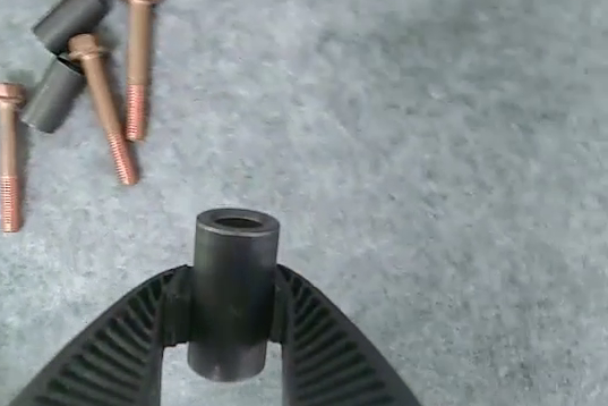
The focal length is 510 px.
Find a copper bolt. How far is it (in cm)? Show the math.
Pixel: (85, 49)
Edges: (79, 35), (137, 179)
Size in pixels = √((137 − 79)² + (179 − 35)²) = 155 px
Real size ≈ 7.2 cm
Depth = focal length × real size / size in pixels = 510 × 7.2 / 155 = 23.7 cm
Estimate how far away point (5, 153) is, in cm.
25.5
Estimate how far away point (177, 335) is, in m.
0.12
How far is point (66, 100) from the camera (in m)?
0.25
